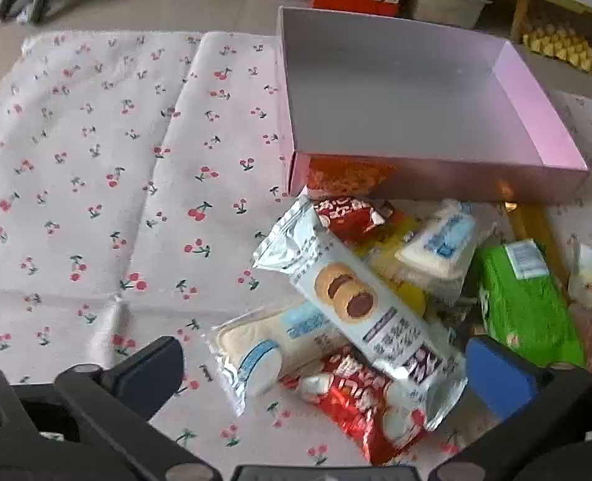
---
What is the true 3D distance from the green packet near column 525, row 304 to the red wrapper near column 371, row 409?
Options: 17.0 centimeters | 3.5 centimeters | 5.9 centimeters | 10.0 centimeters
10.0 centimeters
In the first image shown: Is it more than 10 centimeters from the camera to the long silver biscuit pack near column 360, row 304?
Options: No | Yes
Yes
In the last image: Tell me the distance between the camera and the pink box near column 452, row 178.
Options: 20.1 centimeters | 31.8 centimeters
31.8 centimeters
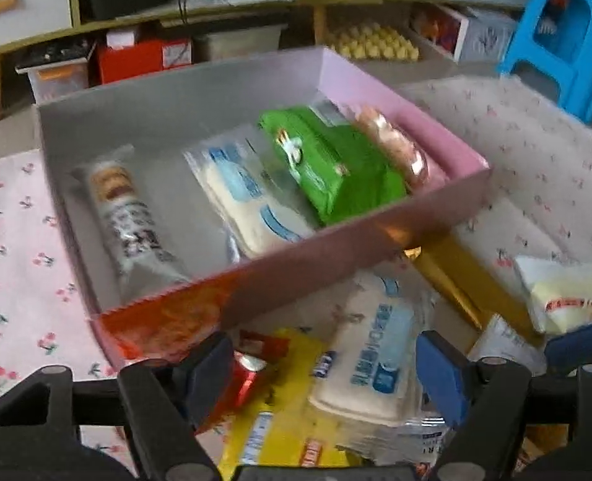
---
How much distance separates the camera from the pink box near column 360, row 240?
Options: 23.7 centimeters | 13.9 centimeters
23.7 centimeters
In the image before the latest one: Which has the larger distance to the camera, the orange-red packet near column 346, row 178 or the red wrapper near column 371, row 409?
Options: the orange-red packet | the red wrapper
the orange-red packet
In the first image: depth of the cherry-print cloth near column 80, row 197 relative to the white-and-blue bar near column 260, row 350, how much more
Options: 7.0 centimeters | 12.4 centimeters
7.0 centimeters
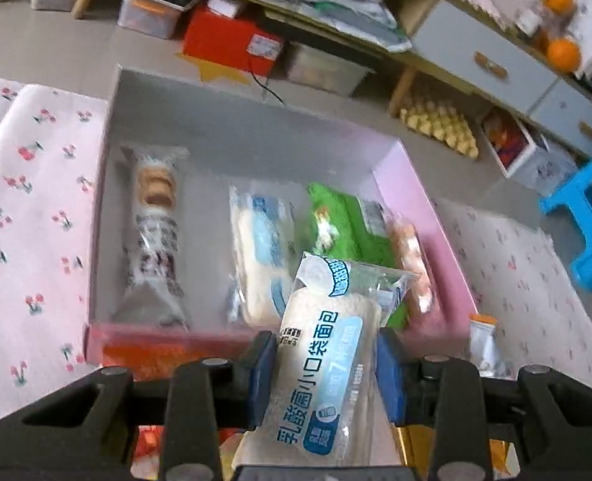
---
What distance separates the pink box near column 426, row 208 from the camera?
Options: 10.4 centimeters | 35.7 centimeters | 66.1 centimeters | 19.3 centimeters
35.7 centimeters
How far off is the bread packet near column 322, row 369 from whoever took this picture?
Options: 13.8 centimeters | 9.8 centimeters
13.8 centimeters
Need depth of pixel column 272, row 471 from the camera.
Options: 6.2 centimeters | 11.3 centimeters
6.2 centimeters
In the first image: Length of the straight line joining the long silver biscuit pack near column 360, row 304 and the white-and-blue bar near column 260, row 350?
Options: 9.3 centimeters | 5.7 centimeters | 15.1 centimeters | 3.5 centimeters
5.7 centimeters
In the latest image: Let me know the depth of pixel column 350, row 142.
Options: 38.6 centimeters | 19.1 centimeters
38.6 centimeters
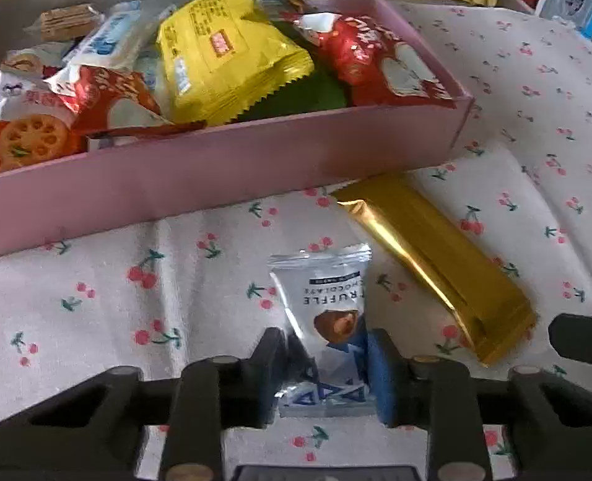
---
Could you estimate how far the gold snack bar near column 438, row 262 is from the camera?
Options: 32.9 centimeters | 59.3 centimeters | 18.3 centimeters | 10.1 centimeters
18.3 centimeters
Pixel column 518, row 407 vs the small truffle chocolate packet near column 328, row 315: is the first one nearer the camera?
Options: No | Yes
Yes
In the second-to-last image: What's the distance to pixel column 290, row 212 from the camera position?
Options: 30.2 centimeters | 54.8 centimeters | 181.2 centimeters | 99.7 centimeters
30.2 centimeters
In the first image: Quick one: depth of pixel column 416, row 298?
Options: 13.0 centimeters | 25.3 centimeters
25.3 centimeters
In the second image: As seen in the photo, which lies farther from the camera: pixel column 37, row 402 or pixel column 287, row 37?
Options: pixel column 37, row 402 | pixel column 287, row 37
pixel column 287, row 37
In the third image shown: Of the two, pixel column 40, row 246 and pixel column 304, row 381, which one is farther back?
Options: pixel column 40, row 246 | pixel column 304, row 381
pixel column 40, row 246
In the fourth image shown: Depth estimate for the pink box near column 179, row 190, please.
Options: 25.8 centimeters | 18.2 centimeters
18.2 centimeters
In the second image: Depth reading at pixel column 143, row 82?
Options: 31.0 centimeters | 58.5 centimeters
31.0 centimeters
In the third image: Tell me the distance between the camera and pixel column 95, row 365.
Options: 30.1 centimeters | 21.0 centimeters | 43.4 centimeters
21.0 centimeters
